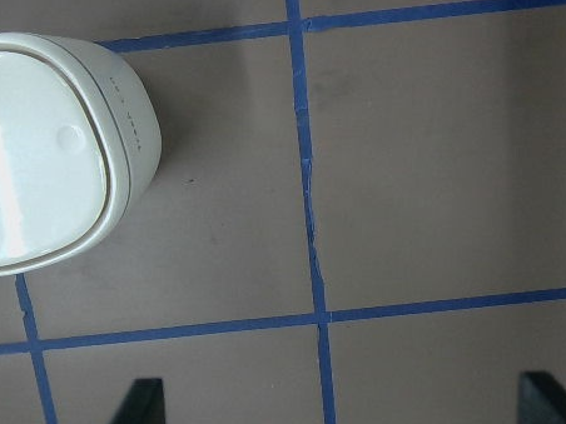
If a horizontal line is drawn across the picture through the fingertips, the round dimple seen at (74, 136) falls above it.
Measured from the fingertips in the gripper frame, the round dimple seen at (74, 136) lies 13 cm to the left, 7 cm up and 16 cm forward.
